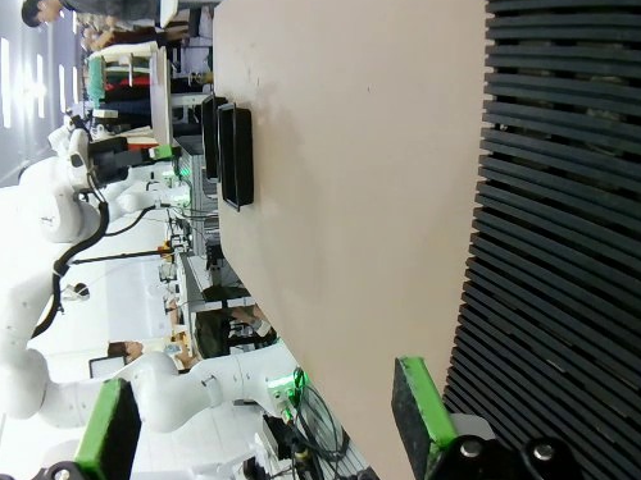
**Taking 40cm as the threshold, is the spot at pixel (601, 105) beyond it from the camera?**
Nope

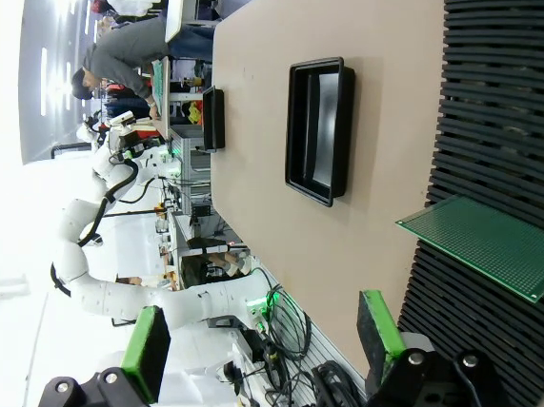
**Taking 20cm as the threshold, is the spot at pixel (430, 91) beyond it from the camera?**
Yep

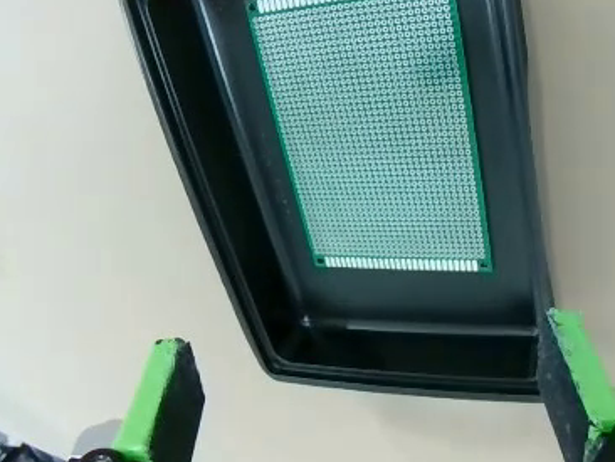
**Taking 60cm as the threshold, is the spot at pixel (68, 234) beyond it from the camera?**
Nope

